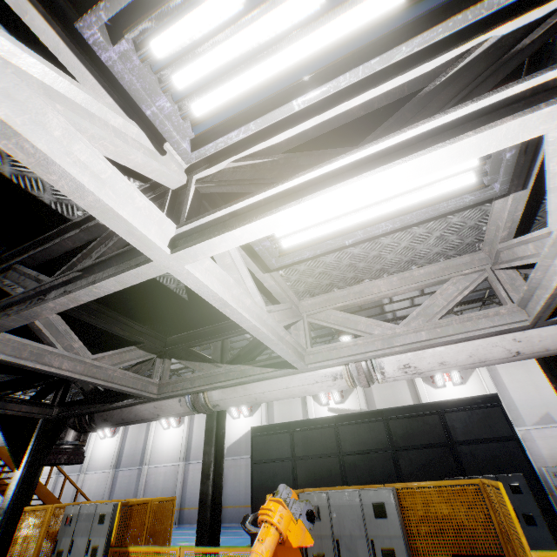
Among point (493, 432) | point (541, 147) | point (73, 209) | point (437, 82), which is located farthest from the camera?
point (493, 432)

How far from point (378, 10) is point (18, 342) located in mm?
3255

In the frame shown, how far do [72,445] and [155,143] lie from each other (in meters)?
4.68

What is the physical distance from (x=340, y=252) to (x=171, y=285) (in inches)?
69.3

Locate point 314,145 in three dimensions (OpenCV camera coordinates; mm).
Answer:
(230, -845, 1773)

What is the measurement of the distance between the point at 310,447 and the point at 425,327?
11.1 metres

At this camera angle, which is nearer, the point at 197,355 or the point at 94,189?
the point at 94,189

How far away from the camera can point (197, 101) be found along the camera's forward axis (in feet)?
4.04

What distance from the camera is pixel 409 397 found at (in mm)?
19375

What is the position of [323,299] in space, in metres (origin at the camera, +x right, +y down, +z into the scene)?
(0.52, 0.25, 3.22)

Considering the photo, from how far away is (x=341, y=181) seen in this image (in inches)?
45.6

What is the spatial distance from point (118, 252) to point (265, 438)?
13153mm

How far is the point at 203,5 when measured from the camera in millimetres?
987

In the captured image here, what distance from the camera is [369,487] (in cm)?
649

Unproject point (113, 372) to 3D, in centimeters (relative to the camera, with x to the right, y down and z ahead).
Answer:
(-181, 104, 306)

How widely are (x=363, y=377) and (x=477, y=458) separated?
33.1 feet

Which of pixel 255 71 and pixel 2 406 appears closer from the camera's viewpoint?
pixel 255 71

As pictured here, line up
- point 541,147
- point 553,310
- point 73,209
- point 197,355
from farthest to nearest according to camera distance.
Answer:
point 197,355 → point 553,310 → point 73,209 → point 541,147

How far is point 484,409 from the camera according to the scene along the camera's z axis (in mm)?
9898

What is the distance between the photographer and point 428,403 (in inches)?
418

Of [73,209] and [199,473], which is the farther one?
[199,473]

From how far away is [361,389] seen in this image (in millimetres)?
20688

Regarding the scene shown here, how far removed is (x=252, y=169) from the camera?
4.96ft
